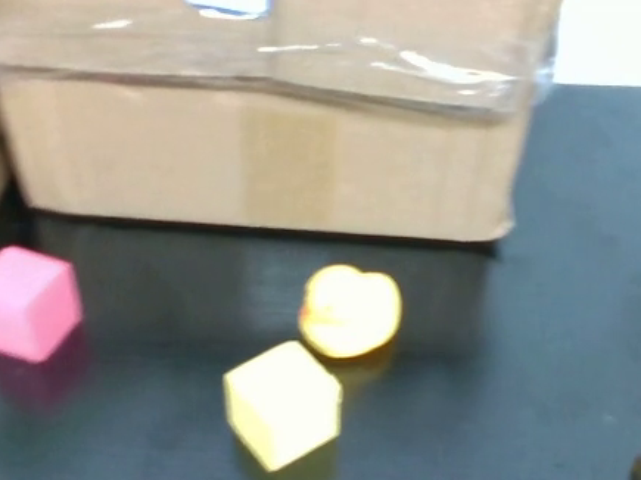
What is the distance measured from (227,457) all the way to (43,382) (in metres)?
0.103

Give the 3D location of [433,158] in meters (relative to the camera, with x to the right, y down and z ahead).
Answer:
(0.061, -0.044, 0.482)

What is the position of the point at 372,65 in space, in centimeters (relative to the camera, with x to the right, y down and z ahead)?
(2.5, -8.5, 44.1)

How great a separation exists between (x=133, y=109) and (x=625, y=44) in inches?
15.28

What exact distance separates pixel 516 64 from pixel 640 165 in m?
0.200

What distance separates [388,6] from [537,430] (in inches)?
8.30

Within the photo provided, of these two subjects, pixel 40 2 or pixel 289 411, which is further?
pixel 40 2

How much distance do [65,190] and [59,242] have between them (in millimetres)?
30

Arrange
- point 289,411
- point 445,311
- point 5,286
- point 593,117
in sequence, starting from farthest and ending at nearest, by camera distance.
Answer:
1. point 593,117
2. point 445,311
3. point 5,286
4. point 289,411

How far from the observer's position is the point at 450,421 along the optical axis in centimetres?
42.3

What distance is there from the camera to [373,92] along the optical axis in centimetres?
45.1

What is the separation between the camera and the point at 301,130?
18.75 inches

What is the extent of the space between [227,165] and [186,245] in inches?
2.21

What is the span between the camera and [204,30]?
0.438 meters

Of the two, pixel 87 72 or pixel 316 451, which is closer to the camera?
pixel 316 451

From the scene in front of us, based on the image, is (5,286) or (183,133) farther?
(183,133)

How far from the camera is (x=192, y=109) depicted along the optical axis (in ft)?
1.555

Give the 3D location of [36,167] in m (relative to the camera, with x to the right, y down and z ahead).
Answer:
(-0.161, -0.041, 0.515)

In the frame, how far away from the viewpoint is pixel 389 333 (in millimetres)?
458

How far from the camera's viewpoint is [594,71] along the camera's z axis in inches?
27.08

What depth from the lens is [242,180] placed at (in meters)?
0.504

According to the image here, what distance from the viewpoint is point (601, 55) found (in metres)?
0.680

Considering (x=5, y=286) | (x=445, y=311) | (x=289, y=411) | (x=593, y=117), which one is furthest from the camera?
(x=593, y=117)
